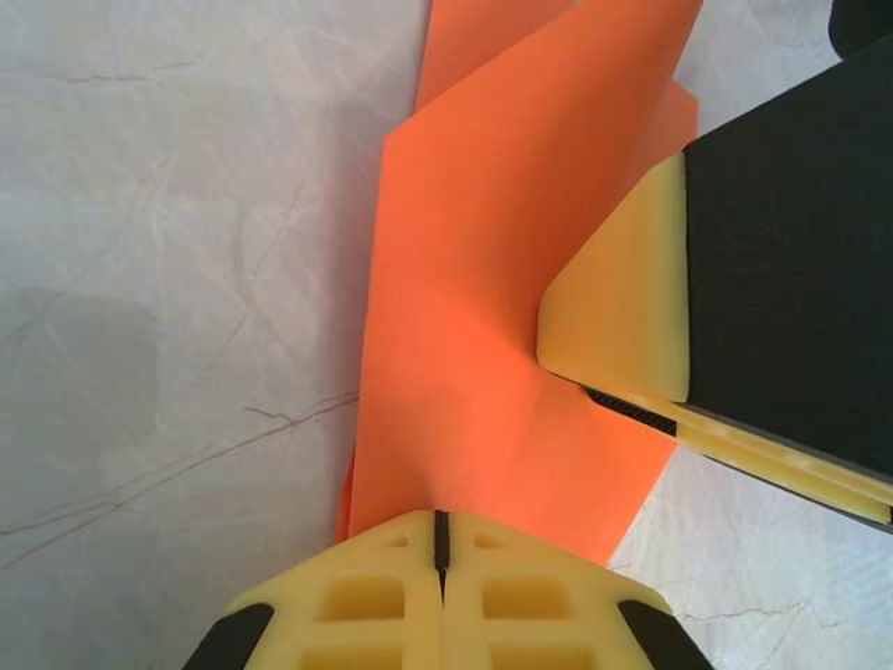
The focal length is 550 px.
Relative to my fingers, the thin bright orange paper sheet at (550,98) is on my right.
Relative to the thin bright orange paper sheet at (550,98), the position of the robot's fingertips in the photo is lower.
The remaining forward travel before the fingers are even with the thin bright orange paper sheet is 2.3 inches.
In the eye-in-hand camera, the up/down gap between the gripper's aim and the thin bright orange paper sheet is 2.6 inches up.
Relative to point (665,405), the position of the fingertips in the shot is lower.
